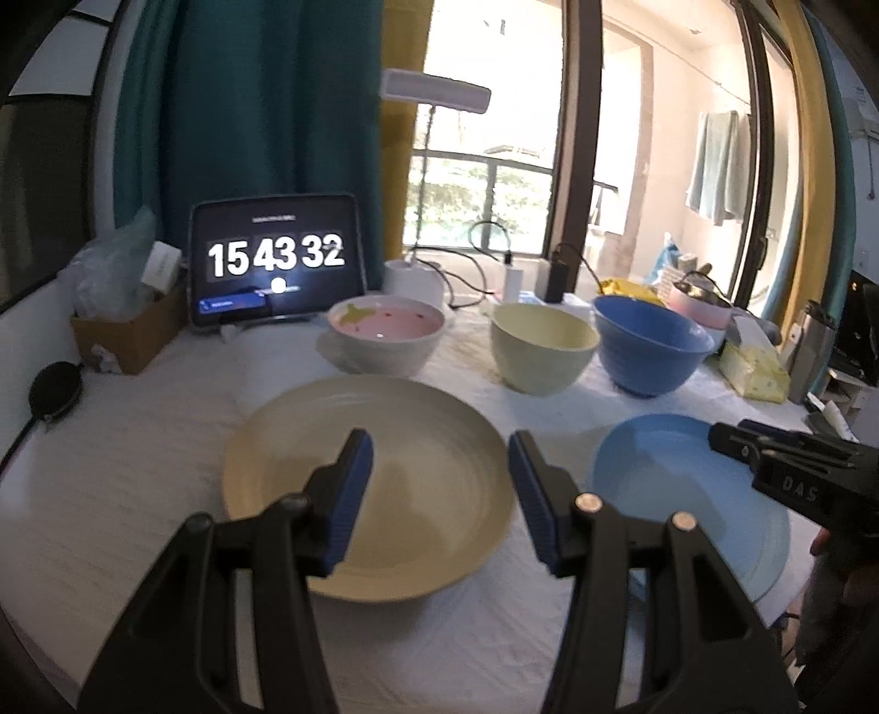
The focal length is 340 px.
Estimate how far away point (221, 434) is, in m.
0.226
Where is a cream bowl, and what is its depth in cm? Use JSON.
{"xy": [541, 349], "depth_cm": 28.6}
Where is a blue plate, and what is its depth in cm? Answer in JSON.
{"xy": [660, 484], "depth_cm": 21.3}
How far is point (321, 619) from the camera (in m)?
0.123
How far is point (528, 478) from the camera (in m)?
0.091
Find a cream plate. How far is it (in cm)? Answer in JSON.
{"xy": [418, 440], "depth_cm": 25.8}
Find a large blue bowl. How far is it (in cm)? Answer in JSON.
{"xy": [651, 346], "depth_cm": 27.6}
